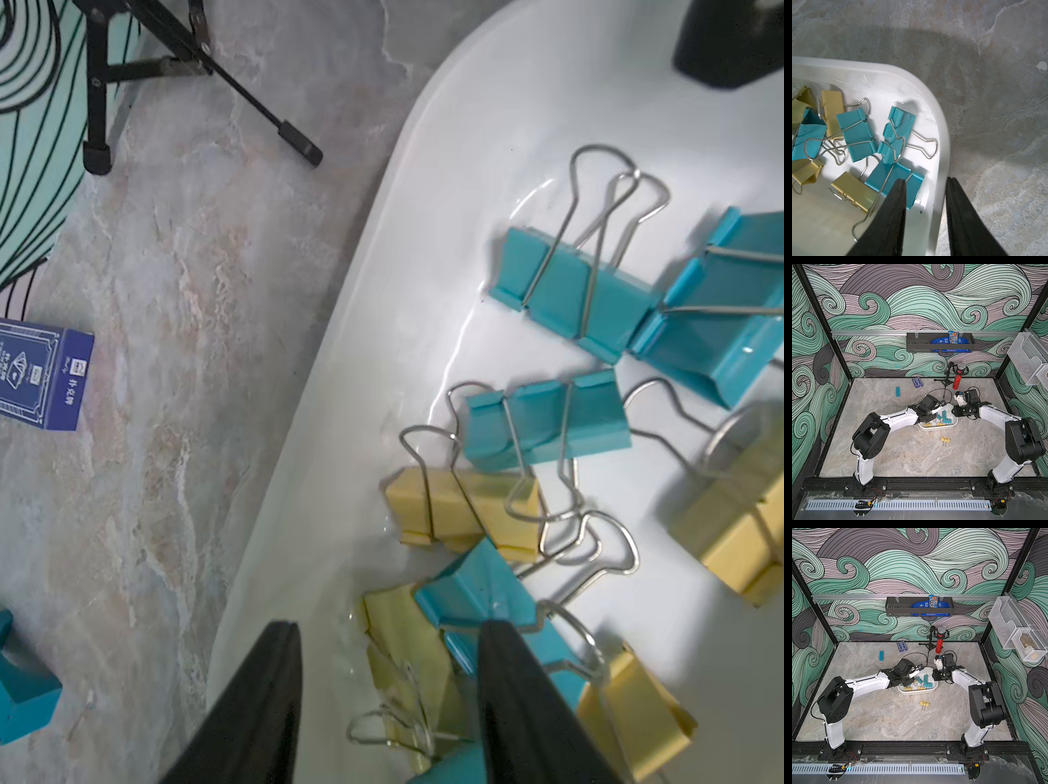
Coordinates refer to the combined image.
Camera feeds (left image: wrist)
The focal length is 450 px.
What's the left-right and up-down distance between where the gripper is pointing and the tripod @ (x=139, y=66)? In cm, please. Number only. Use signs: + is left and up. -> (+14.2, +12.5)
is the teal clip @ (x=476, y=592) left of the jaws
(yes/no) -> No.
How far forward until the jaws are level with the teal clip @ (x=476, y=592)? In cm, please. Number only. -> 4.3
